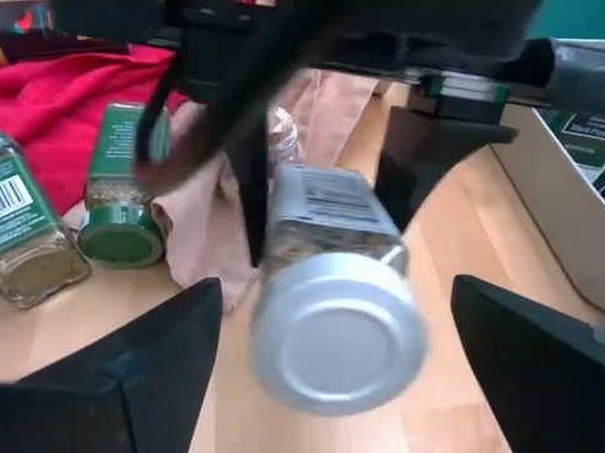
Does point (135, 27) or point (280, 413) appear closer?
point (135, 27)

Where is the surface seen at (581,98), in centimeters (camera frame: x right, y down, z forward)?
(8.6, -3.9, 12.6)

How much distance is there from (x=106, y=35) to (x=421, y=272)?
0.217 meters

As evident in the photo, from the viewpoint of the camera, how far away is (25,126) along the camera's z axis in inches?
11.07

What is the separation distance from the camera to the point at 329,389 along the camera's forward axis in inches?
4.15

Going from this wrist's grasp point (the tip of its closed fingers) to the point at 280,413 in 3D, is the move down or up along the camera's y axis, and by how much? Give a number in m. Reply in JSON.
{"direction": "down", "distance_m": 0.075}

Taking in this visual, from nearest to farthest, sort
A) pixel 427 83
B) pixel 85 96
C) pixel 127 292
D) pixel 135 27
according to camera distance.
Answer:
pixel 135 27 < pixel 427 83 < pixel 127 292 < pixel 85 96

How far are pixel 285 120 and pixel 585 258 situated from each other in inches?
8.08

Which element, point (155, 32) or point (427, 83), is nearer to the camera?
point (155, 32)

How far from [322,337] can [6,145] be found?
0.238 m

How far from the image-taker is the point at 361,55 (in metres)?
0.135

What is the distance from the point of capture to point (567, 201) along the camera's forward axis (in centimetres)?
26.4

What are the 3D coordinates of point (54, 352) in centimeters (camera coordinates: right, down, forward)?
(-12.9, 6.6, 21.1)

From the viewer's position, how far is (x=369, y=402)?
0.353ft

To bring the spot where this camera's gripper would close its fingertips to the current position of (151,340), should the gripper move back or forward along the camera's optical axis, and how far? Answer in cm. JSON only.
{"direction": "back", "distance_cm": 3.9}

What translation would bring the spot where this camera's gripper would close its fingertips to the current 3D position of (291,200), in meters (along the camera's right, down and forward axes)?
(-0.013, -0.027, 0.029)

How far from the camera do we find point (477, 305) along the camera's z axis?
0.094 metres

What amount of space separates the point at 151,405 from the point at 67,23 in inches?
4.12

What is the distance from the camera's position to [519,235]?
0.292 meters

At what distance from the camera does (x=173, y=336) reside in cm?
7.5

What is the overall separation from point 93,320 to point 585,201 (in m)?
0.295

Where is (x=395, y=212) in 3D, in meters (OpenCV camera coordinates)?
(0.036, -0.006, 0.158)

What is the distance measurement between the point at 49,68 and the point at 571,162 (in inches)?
14.98

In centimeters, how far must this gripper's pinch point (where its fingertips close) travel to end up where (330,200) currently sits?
4.4

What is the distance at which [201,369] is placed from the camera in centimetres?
8.9

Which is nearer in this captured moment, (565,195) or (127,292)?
(127,292)

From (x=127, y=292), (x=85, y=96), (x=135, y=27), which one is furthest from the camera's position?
(x=85, y=96)
